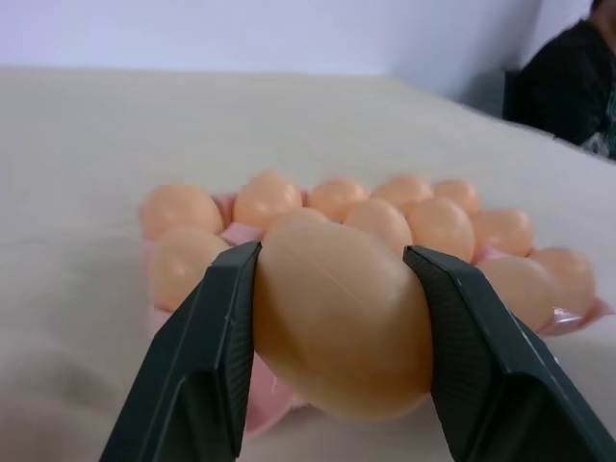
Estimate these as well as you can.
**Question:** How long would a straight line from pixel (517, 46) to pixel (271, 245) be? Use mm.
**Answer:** 1120 millimeters

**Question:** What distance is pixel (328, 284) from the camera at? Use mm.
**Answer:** 82 millimeters

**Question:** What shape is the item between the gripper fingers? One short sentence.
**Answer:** It's rounded, like an oval.

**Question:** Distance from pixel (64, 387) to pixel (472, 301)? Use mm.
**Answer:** 153 millimeters

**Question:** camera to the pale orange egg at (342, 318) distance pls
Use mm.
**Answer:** 79 millimeters

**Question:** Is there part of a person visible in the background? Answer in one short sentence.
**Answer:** Yes, part of a person is visible at the upper right.

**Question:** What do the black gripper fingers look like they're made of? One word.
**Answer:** Plastic

